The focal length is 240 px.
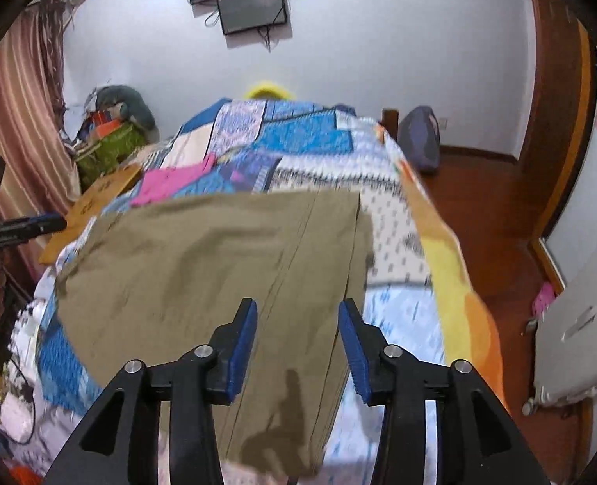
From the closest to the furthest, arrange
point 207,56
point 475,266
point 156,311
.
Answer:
point 156,311
point 475,266
point 207,56

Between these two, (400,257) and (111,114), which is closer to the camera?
(400,257)

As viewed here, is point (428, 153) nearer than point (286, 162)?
No

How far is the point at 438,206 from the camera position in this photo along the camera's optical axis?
3.774 feet

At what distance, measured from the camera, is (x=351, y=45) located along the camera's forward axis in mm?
1096

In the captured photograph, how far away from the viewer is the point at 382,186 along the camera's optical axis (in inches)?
14.85

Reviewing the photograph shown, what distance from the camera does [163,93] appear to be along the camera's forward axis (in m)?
1.308

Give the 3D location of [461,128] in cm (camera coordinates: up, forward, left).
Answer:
(88.3, 138.6, -125.1)

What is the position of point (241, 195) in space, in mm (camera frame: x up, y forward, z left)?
(65, 326, 79)

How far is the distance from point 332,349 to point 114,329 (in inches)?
8.11

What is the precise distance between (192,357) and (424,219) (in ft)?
1.207

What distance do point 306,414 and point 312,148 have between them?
489 millimetres

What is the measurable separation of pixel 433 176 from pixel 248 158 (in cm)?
133.7

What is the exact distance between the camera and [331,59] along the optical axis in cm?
118.1

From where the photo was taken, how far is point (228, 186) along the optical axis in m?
0.377

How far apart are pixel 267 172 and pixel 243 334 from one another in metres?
0.349

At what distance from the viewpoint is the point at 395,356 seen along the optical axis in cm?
7.0

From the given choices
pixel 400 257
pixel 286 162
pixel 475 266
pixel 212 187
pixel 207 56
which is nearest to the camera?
pixel 400 257

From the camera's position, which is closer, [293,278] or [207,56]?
[293,278]

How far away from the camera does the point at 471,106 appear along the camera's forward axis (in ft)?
4.059

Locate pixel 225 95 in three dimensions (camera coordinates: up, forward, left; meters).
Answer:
(1.008, 1.372, 0.490)

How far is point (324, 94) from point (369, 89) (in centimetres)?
30.7

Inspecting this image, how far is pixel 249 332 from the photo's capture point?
0.094 metres
